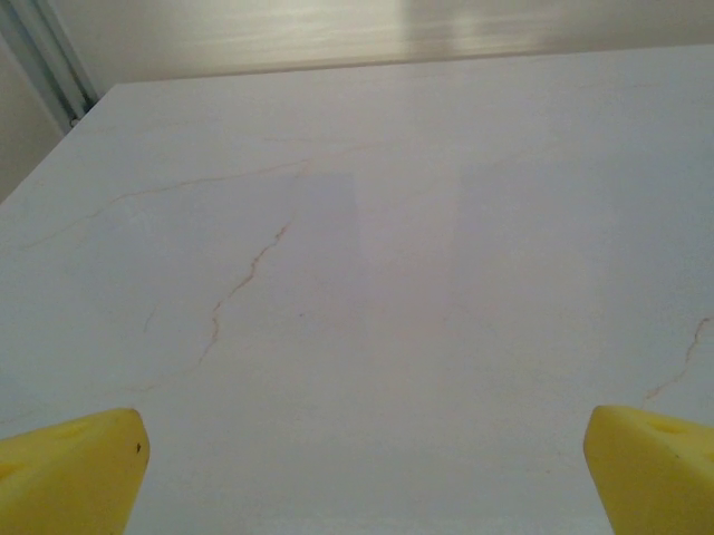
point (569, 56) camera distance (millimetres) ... 383
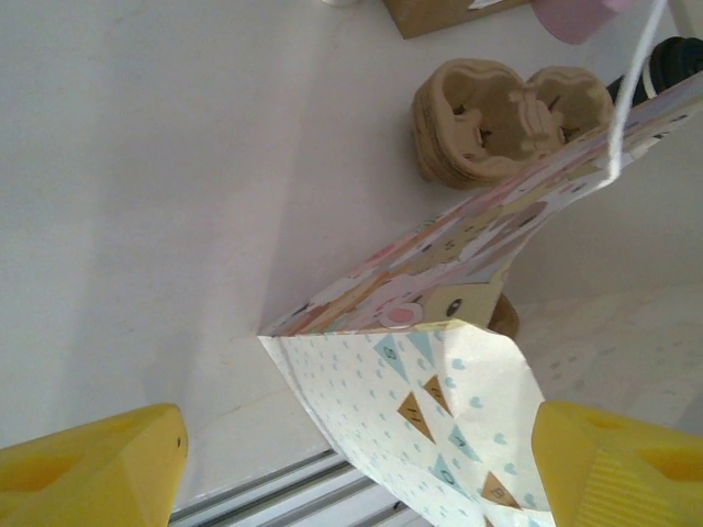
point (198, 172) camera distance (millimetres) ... 342
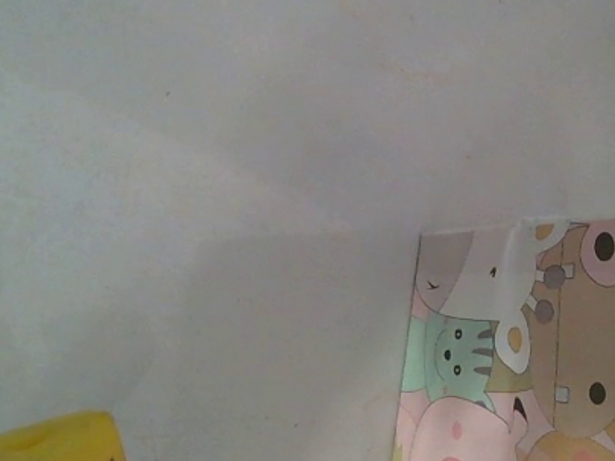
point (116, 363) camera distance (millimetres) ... 189
